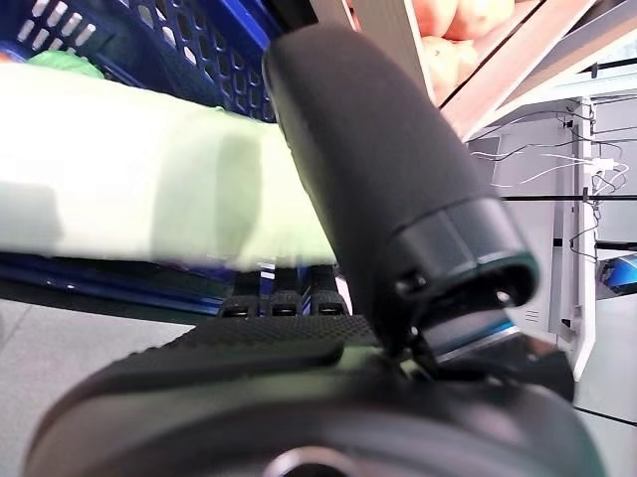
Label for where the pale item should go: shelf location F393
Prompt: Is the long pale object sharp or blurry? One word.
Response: Blurry

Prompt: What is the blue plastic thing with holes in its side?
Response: It looks like a basket.

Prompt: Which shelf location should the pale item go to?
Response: Shelf location F393

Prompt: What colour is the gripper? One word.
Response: Black

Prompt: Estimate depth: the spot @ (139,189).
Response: roughly 13.7 cm

